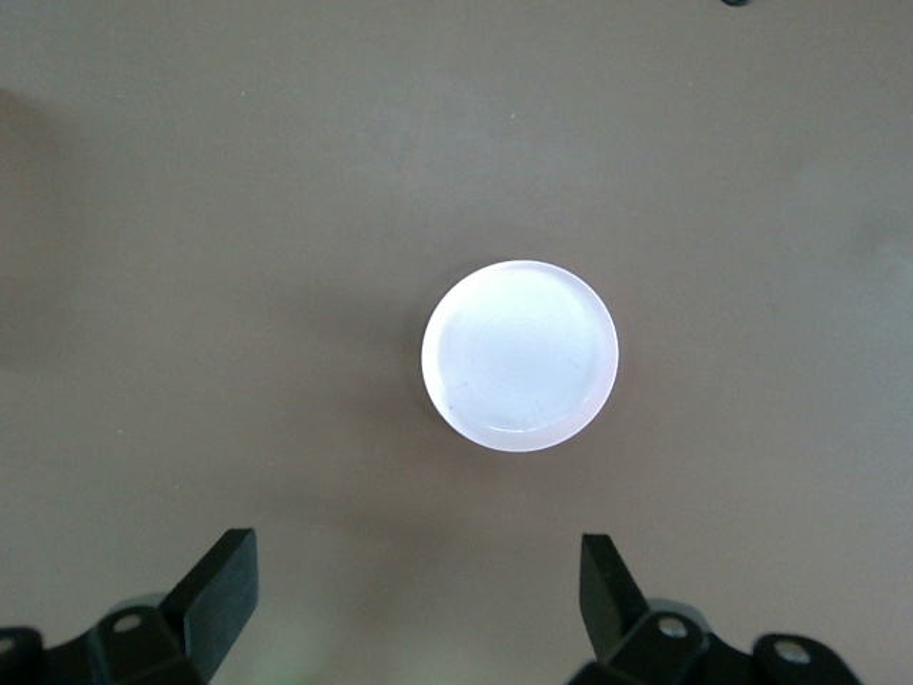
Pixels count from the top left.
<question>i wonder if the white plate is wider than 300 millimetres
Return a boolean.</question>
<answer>false</answer>
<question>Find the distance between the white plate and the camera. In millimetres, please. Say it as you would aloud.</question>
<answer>five hundred thirty-two millimetres</answer>
